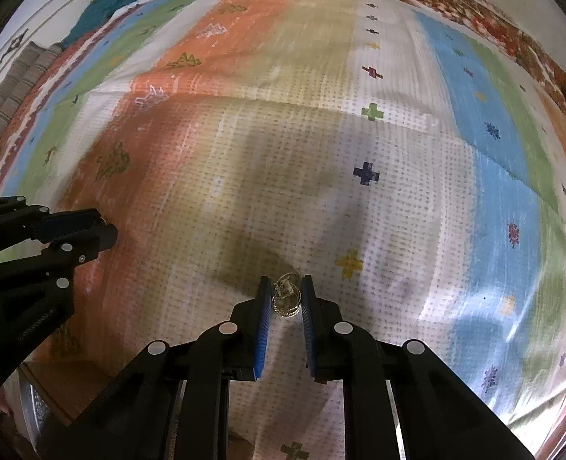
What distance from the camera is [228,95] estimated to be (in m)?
0.159

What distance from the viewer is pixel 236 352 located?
7.0cm

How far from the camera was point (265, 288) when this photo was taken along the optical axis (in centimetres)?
10.6

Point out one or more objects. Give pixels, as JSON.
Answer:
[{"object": "small ornate gold ring", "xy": [286, 296]}]

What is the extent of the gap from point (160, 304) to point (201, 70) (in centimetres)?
19.7

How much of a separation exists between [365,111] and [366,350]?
0.153 m

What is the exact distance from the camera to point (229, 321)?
82 mm

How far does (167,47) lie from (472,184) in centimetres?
34.1

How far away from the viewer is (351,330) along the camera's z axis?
0.076 metres

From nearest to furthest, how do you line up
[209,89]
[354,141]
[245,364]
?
1. [245,364]
2. [354,141]
3. [209,89]

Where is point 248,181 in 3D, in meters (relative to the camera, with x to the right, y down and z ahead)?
(-0.021, -0.029, 0.138)

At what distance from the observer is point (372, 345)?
67 millimetres

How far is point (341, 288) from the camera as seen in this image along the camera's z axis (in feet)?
0.385

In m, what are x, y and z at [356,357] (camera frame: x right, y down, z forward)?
(0.023, 0.040, 0.063)

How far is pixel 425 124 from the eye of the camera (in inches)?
5.60

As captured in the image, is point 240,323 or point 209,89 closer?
point 240,323

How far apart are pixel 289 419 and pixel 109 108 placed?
0.293 metres

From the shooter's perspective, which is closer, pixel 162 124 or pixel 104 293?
pixel 104 293
